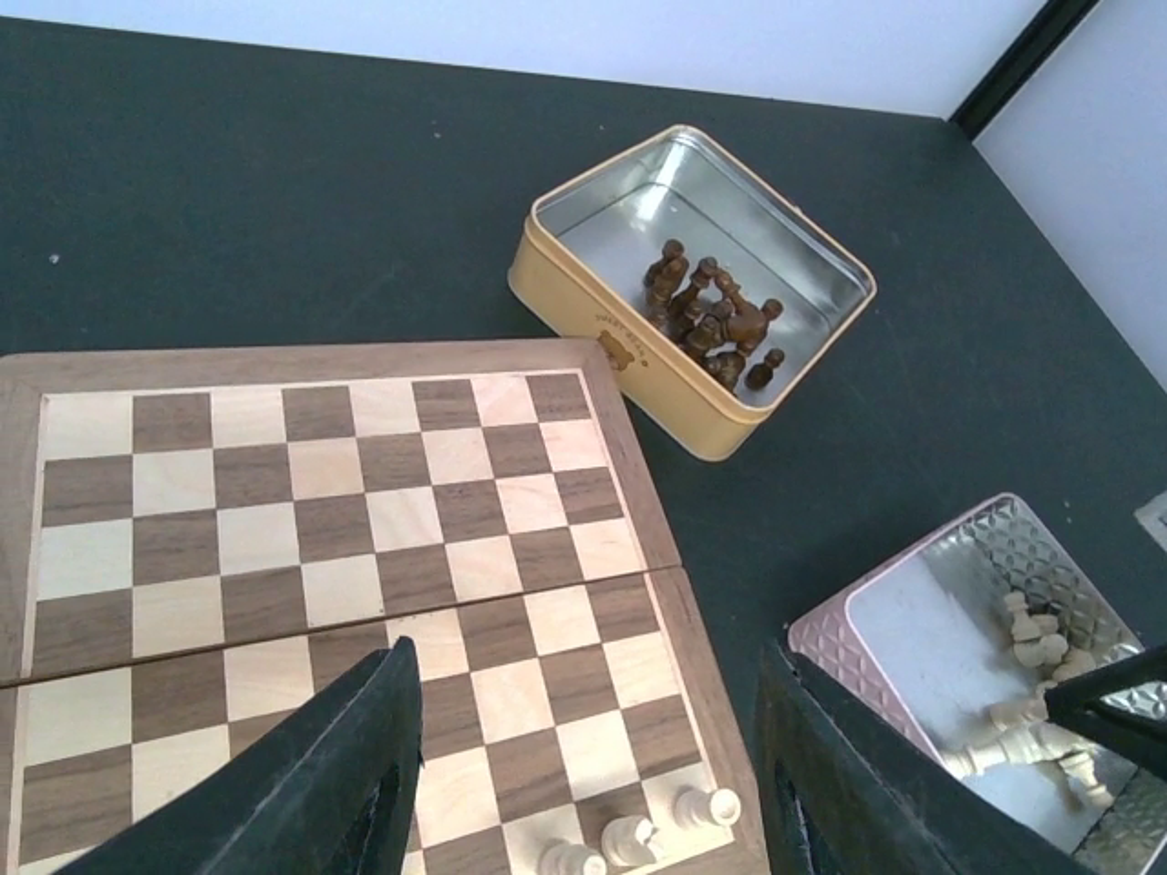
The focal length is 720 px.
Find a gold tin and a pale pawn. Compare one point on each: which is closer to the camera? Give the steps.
Gold tin: pixel (593, 232), depth ≈ 49.5 cm
Pale pawn: pixel (699, 810), depth ≈ 28.3 cm
Comparison: 28.3 < 49.5
Answer: pale pawn
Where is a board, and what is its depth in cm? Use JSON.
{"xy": [241, 518], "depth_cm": 30.0}
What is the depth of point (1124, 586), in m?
0.490
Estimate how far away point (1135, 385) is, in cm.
62.6
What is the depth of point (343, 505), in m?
0.317
